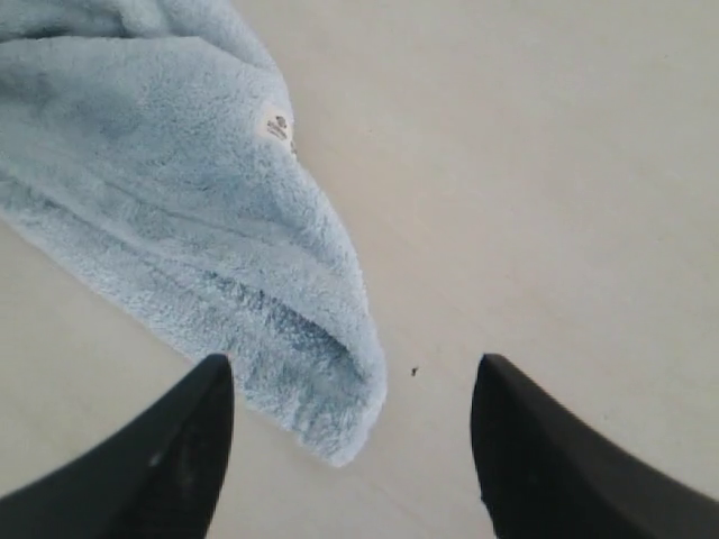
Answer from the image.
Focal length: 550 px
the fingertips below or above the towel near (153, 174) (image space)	below
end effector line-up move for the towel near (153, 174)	left 73 mm; up 26 mm
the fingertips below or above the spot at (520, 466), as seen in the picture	above
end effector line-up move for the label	left 28 mm; up 44 mm
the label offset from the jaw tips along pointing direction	96 mm
